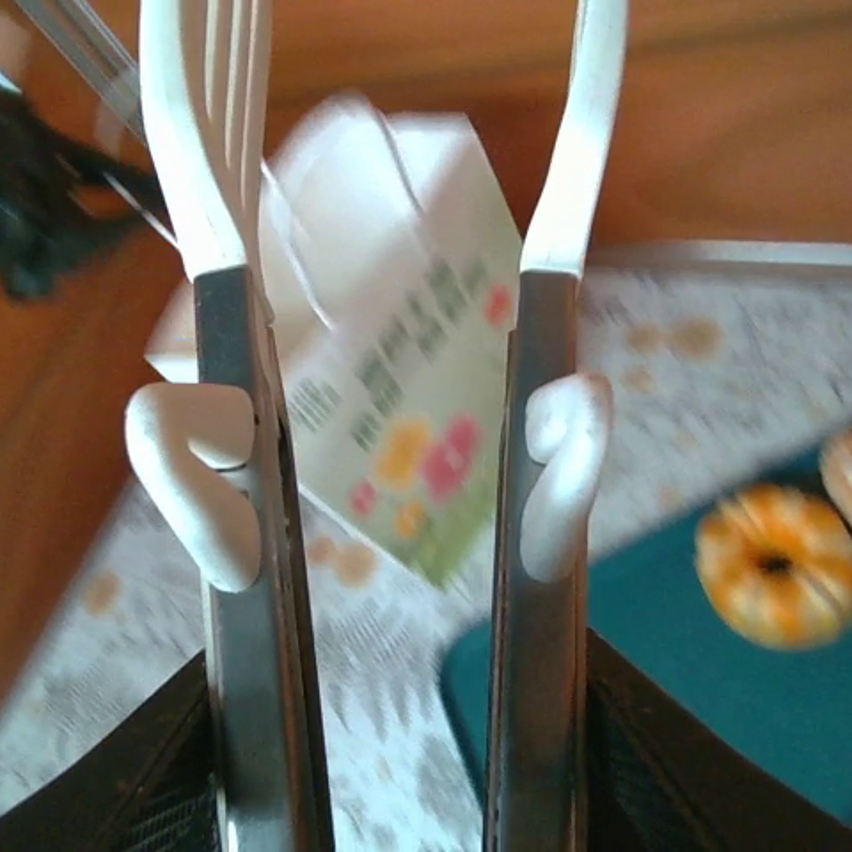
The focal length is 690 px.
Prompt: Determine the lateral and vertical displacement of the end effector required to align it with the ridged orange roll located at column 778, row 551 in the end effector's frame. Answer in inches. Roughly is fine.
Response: 9 in to the right, 7 in down

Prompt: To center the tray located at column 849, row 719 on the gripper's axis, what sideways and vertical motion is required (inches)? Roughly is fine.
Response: 10 in to the right, 10 in down

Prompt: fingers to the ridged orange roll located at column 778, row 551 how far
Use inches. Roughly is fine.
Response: 15 in

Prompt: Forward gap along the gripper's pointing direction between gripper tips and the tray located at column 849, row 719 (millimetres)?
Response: 201 mm

